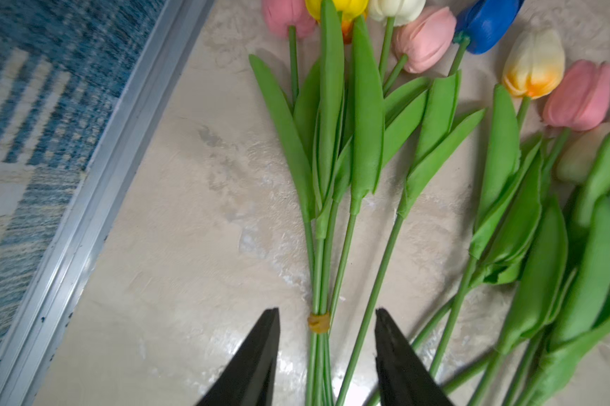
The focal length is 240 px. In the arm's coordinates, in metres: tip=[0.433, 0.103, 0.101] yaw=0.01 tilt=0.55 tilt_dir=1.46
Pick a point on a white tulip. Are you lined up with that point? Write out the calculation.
White tulip: pixel (395, 0)
Spot straight below the gripper: (315, 277)
Offset right in the image ≈ 0.048 m
Offset up in the image ≈ 0.159 m
Image right, in the arm's axes = (cos(yaw), sin(yaw)) = (cos(0.01), sin(0.01)) = (1.000, 0.010)
Image up, in the arm's axes = (-sin(yaw), cos(yaw)) = (-0.010, 1.000)
Move = offset right × image right + offset up × image up = 0.048 × (1.000, 0.010) + 0.159 × (-0.010, 1.000) = (0.046, 0.159) m
New position = tip + move = (0.433, 0.103) + (0.046, 0.159) = (0.479, 0.262) m
Distance to move = √(0.046² + 0.159²) = 0.166 m
Lined up (within 0.02 m)? 0.166 ≥ 0.02, so no
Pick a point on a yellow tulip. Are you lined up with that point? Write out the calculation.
Yellow tulip: pixel (534, 65)
Spot straight below the gripper: (315, 277)
Offset right in the image ≈ 0.149 m
Offset up in the image ≈ 0.134 m
Image right, in the arm's axes = (cos(yaw), sin(yaw)) = (cos(0.01), sin(0.01)) = (1.000, 0.010)
Image up, in the arm's axes = (-sin(yaw), cos(yaw)) = (-0.010, 1.000)
Move = offset right × image right + offset up × image up = 0.149 × (1.000, 0.010) + 0.134 × (-0.010, 1.000) = (0.148, 0.135) m
New position = tip + move = (0.433, 0.103) + (0.148, 0.135) = (0.581, 0.238) m
Distance to move = √(0.148² + 0.135²) = 0.200 m
Lined up (within 0.02 m)? 0.200 ≥ 0.02, so no
